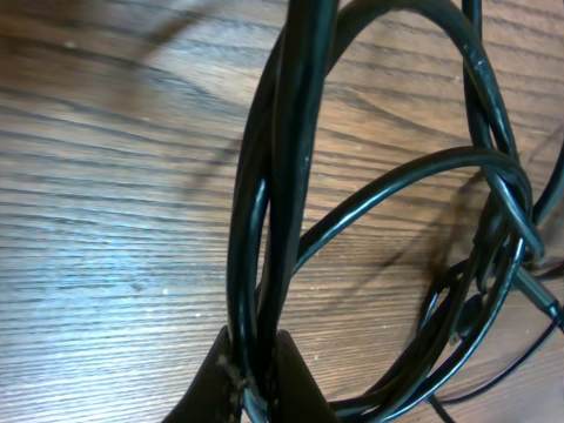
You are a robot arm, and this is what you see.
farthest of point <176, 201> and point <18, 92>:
point <176, 201>
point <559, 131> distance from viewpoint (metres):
0.19
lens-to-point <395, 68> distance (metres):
0.14
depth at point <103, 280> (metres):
0.13
